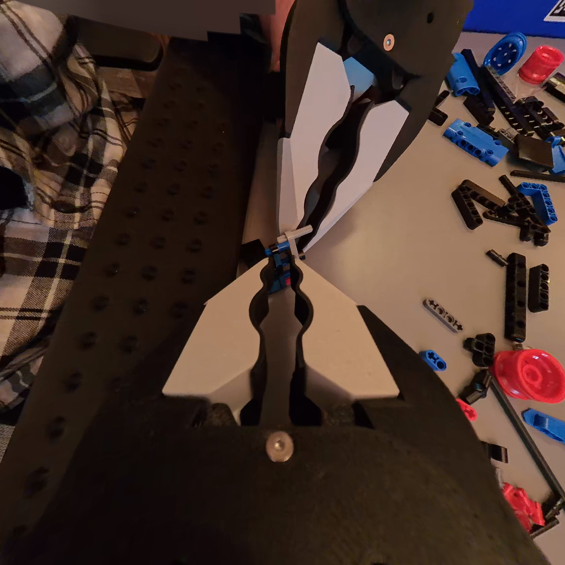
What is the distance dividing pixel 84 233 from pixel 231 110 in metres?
0.151

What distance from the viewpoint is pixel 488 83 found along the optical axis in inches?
10.11

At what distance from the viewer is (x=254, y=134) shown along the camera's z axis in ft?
0.669

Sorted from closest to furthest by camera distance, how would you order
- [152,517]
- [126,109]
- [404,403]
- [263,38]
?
[152,517], [404,403], [263,38], [126,109]

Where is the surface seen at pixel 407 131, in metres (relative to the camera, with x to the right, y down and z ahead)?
(0.075, -0.090, 0.141)

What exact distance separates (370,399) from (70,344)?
0.157m

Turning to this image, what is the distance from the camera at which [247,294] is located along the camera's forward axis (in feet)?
0.326

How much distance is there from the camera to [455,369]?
16.1cm

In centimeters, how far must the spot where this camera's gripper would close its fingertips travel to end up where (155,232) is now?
8.8

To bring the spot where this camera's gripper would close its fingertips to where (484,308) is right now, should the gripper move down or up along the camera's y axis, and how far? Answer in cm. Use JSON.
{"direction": "down", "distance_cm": 3.4}

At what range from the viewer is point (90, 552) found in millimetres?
37

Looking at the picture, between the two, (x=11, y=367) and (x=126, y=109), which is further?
(x=126, y=109)

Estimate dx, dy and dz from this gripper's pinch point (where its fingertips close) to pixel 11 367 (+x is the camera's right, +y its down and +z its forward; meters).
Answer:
(-0.181, 0.072, 0.005)

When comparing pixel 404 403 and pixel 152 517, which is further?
pixel 404 403

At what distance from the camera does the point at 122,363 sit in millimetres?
130

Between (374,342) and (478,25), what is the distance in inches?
17.66

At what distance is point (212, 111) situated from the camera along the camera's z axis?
198 millimetres

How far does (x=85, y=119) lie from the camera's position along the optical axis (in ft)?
0.610

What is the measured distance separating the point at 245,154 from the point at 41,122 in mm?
135

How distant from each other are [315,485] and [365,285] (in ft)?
0.487

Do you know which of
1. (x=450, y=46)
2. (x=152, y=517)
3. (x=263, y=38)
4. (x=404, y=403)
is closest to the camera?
(x=152, y=517)

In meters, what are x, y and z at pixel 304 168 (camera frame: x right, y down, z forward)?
(0.012, -0.064, 0.134)

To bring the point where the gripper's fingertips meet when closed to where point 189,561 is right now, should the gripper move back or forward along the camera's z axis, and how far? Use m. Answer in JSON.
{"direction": "back", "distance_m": 0.116}

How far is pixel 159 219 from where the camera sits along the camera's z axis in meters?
0.161

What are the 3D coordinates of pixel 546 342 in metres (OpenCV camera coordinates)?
(0.190, 0.043, 0.170)

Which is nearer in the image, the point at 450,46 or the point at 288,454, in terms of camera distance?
the point at 288,454

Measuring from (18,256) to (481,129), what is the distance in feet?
1.259
